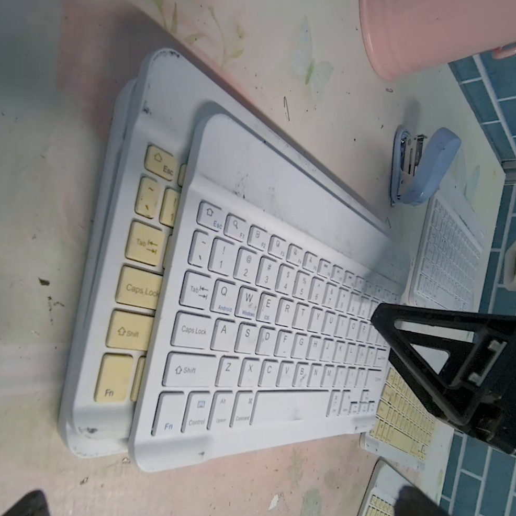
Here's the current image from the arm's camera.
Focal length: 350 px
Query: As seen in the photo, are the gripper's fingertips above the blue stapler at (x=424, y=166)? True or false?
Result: false
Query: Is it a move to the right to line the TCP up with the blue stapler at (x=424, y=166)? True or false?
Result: true
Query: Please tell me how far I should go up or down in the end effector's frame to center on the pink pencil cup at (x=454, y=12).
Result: up 13.4 cm
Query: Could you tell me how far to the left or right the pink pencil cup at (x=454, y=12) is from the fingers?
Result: right 14.3 cm
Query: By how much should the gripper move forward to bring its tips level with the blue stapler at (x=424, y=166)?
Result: 24.2 cm
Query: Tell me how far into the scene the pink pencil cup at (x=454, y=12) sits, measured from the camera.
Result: 21.6 cm
